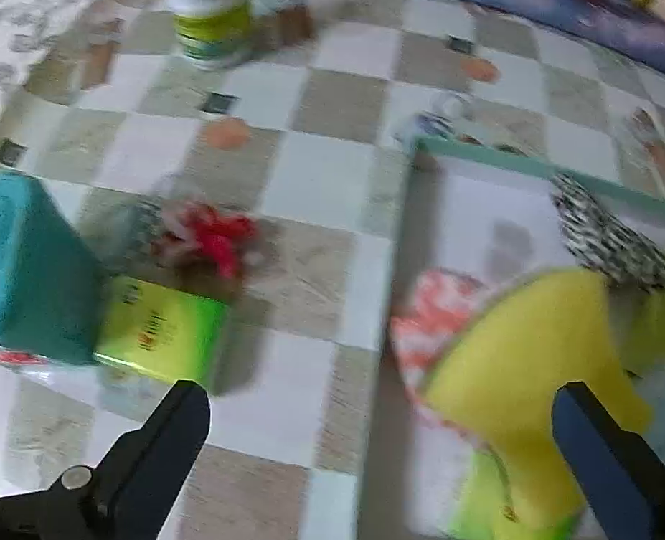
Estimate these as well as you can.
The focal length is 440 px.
From the camera, how far is the green tissue pack @ <160, 328>?

20.9 cm

how far away is the red flower @ <210, 234> from the camera in this shot

23.5 cm

camera to the teal box @ <6, 267> distance pls

15.2 cm

farther from camera: the tray @ <379, 417> than the white bottle @ <206, 1>? (yes/no)

No

How far is the sponge @ <523, 381> to the teal box @ <6, 267>?

21.4 cm

Please give distance of the tray @ <379, 417> from the surface at <662, 54>.

46.7 cm

Is the sponge @ <523, 381> at a shallower depth than the surface at <252, 518>? (yes/no)

Yes

Can you tell how far the surface at <662, 54> is from the camera?

33.4 cm

